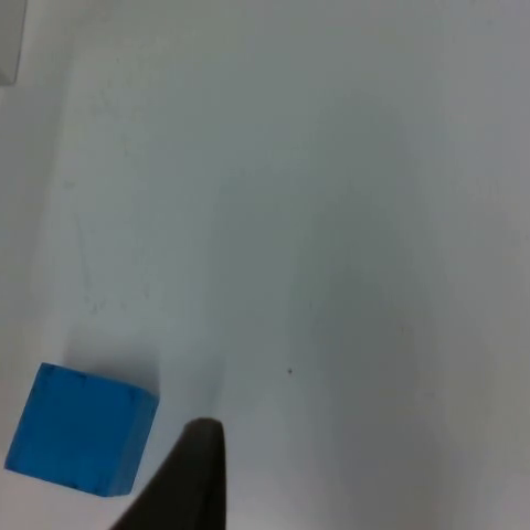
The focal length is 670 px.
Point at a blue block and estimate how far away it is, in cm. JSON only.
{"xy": [84, 427], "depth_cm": 29.8}
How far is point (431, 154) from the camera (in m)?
0.380
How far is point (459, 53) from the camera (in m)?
0.398
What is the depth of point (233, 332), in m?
0.356
